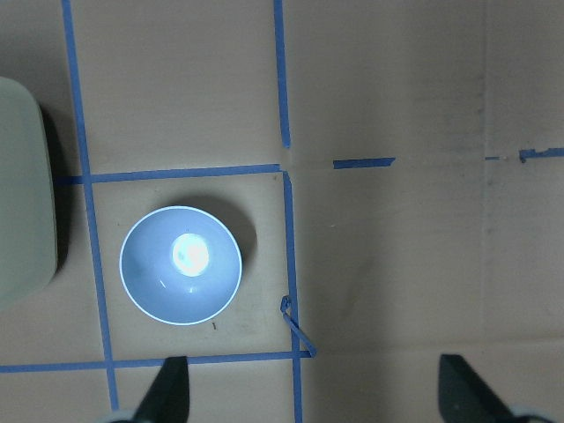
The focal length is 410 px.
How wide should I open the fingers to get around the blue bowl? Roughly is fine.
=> approximately 14 centimetres
